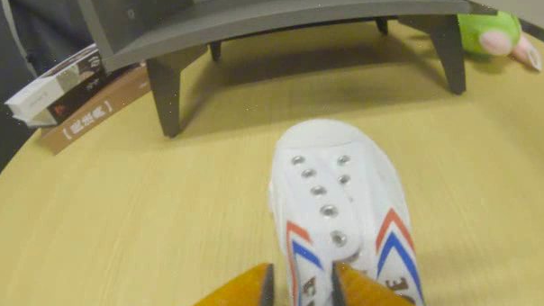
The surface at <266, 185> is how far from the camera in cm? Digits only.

24.2

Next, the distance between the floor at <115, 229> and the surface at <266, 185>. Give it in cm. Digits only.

15.2

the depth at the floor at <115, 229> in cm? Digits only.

23.6

